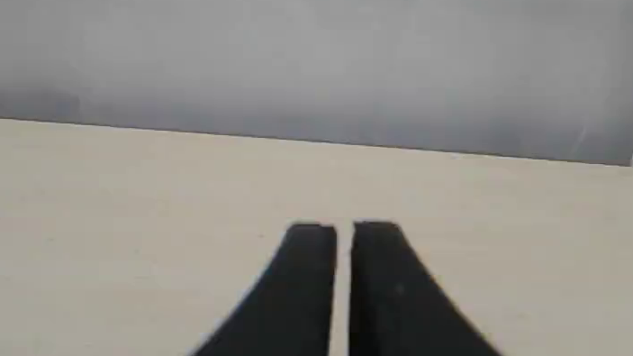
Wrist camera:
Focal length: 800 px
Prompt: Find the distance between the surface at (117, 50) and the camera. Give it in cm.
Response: 72.0cm

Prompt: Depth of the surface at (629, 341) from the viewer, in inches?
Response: 19.1in

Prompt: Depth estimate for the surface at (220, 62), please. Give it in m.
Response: 0.721m

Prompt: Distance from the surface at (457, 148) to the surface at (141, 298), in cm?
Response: 37.0cm

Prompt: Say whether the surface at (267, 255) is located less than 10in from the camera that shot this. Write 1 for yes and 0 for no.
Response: 0

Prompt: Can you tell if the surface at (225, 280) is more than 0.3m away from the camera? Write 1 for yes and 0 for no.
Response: 1

